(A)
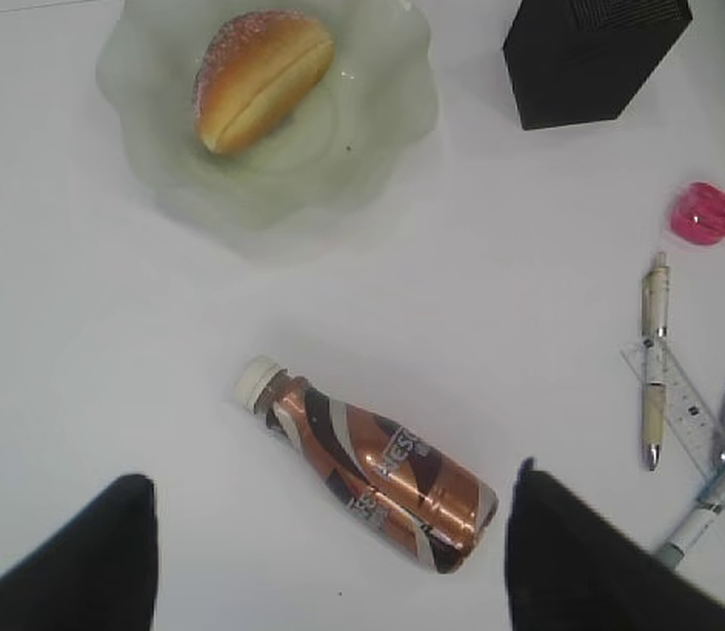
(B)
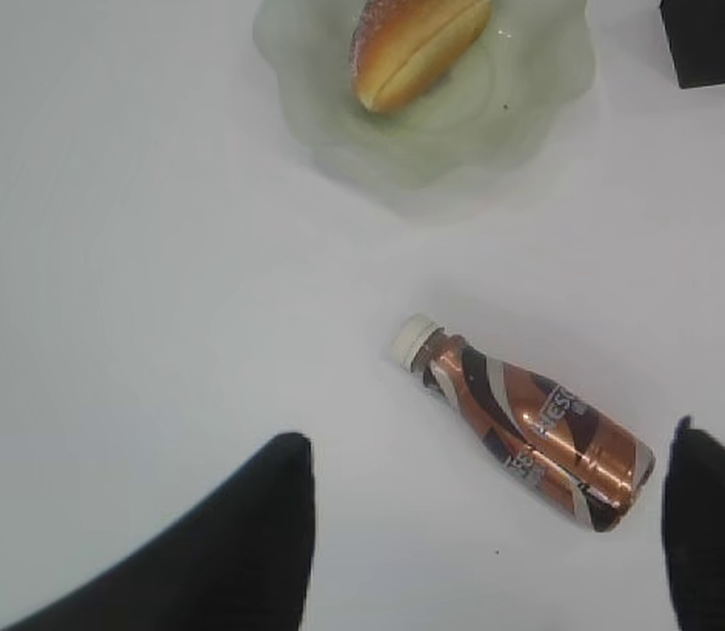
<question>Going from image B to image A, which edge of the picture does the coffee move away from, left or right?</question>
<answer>right</answer>
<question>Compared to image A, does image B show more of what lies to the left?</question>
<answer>yes</answer>
